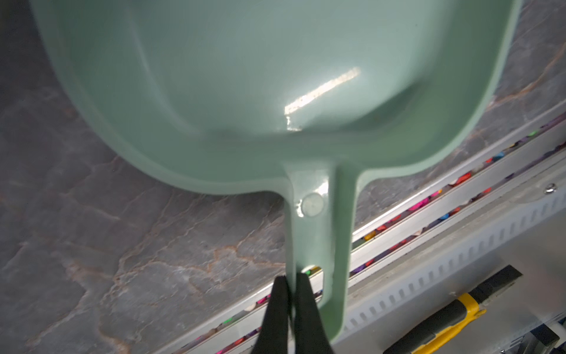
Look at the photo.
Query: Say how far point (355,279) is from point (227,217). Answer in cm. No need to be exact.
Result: Roughly 13cm
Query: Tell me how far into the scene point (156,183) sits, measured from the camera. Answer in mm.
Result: Roughly 93mm
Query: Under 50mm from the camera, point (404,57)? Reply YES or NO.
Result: NO
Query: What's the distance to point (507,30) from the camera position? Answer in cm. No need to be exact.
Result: Roughly 7cm
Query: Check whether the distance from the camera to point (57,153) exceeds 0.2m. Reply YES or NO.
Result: NO
